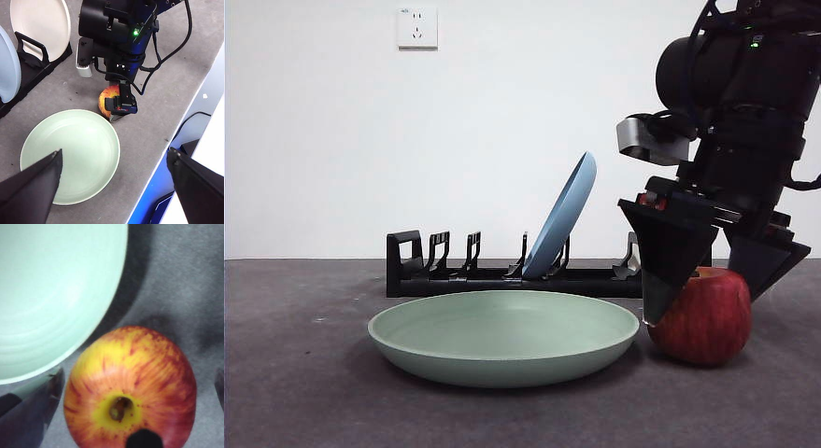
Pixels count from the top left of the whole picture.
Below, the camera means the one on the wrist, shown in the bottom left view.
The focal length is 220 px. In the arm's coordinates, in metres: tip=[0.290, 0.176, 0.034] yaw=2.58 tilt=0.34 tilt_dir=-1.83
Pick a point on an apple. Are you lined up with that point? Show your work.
Apple: pixel (130, 385)
Going straight down, the gripper lands at: (140, 373)
Error right in the picture ~ -0.001 m
Error up in the picture ~ 0.004 m
Picture right, in the arm's axes = (cos(yaw), sin(yaw)) = (cos(2.58), sin(2.58)) = (-0.846, 0.533)
Picture up, in the arm's axes = (-sin(yaw), cos(yaw)) = (-0.533, -0.846)
Move = error right * picture right + error up * picture up = -0.001 * (-0.846, 0.533) + 0.004 * (-0.533, -0.846) = (-0.001, -0.004) m
Goal = tip + move = (0.290, 0.176) + (-0.001, -0.004) = (0.289, 0.172) m
Distance to move = sqrt((-0.001)**2 + (-0.004)**2) = 0.004 m
Lined up (within 0.02 m)? 0.004 < 0.02, so yes
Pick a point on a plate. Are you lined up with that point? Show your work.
Plate: pixel (40, 290)
Going straight down, the gripper lands at: (140, 373)
Error right in the picture ~ -0.079 m
Error up in the picture ~ 0.054 m
Picture right, in the arm's axes = (cos(yaw), sin(yaw)) = (cos(2.58), sin(2.58)) = (-0.846, 0.533)
Picture up, in the arm's axes = (-sin(yaw), cos(yaw)) = (-0.533, -0.846)
Move = error right * picture right + error up * picture up = -0.079 * (-0.846, 0.533) + 0.054 * (-0.533, -0.846) = (0.038, -0.088) m
Goal = tip + move = (0.290, 0.176) + (0.038, -0.088) = (0.328, 0.088) m
Distance to move = sqrt(0.038**2 + (-0.088)**2) = 0.096 m
Lined up (within 0.02 m)? 0.096 >= 0.02, so no
